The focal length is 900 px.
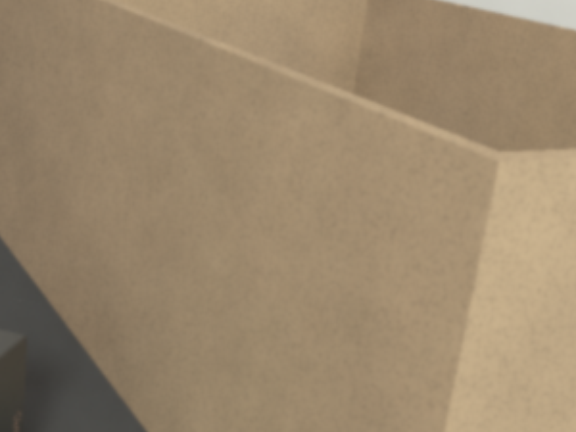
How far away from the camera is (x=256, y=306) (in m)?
0.39

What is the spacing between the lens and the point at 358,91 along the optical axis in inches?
37.84

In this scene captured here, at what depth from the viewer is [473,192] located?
270 millimetres

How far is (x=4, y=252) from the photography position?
27.88 inches

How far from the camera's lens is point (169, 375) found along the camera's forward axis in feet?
1.53

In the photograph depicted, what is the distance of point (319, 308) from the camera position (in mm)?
344

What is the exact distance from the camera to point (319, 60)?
3.054ft

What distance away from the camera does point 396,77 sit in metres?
0.91
